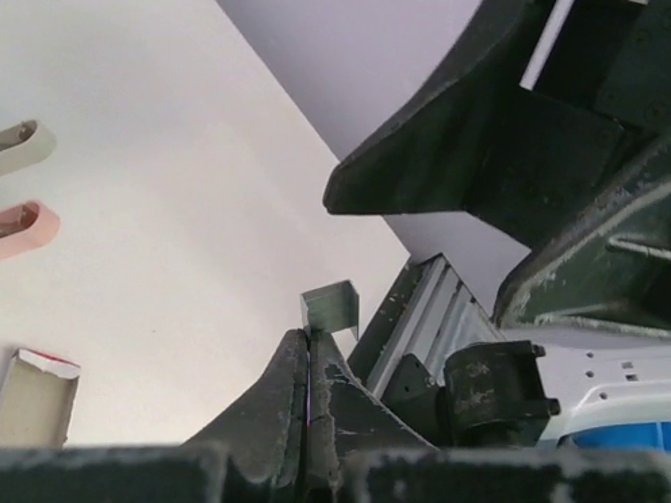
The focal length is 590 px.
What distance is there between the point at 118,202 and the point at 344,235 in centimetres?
27.1

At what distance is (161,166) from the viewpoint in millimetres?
489

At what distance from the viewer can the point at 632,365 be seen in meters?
0.44

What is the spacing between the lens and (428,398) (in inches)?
19.20

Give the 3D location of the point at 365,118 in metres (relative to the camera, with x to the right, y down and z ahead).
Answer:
(0.037, -0.166, 0.740)

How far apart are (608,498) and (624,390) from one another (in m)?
0.46

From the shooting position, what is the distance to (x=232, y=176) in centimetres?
55.1

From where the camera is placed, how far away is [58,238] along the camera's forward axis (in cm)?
38.4

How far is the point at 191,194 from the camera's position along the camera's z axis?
499 mm

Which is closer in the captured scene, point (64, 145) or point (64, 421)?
point (64, 421)

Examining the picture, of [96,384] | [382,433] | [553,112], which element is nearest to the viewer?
[382,433]

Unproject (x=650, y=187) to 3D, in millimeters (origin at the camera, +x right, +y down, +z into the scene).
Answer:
(74, -15, 140)

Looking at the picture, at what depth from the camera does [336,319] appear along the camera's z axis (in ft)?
0.45

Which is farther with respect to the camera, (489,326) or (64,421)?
(489,326)

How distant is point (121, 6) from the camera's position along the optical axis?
1.814 ft

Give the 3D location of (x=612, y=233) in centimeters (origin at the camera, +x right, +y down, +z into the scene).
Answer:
(6.6, -0.4, 14.0)

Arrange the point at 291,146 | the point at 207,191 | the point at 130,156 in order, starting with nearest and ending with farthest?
1. the point at 130,156
2. the point at 207,191
3. the point at 291,146

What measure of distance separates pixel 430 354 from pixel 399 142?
498 mm

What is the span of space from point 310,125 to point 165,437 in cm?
44.2

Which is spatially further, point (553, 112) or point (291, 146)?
point (291, 146)

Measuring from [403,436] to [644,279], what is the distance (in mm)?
118

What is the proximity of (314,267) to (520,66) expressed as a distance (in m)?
0.39

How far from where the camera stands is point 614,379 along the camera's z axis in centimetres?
43.8
